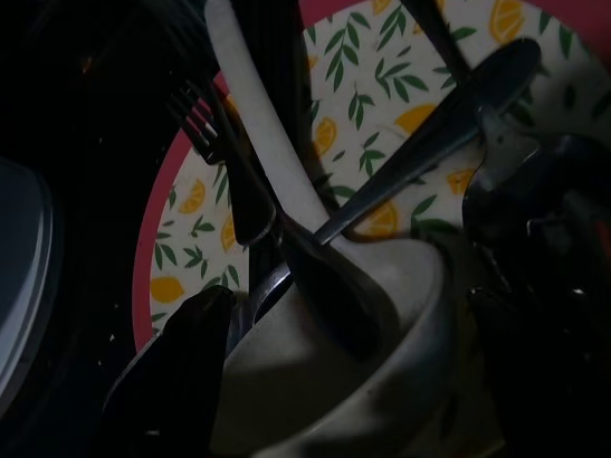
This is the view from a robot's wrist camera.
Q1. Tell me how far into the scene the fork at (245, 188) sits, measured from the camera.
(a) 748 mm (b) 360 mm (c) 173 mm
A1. c

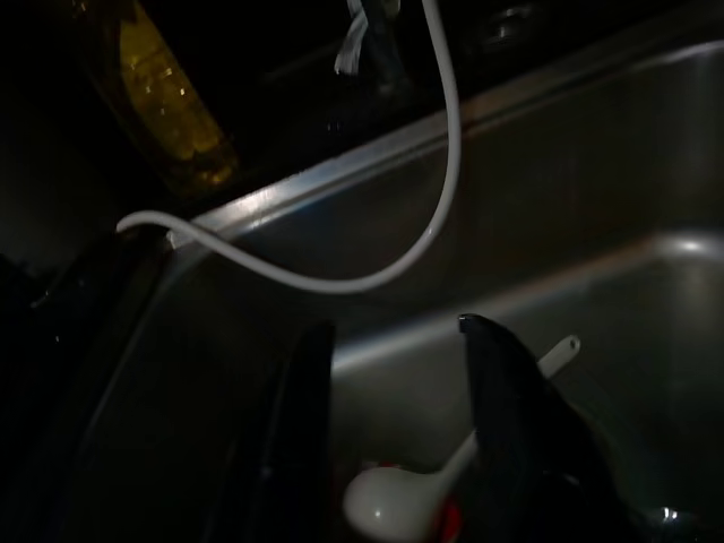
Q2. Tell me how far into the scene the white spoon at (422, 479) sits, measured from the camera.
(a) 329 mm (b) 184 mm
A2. a

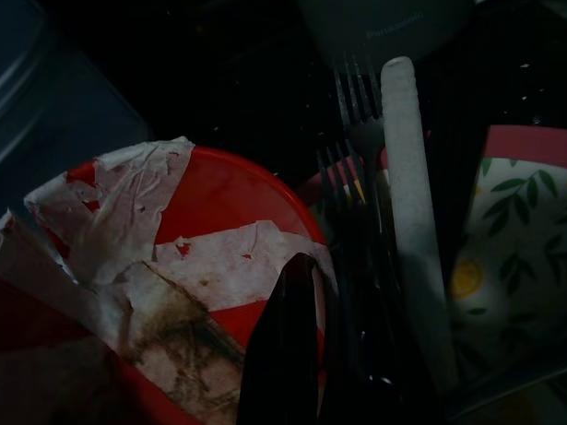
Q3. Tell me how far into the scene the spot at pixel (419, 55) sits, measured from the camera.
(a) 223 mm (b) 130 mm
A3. a

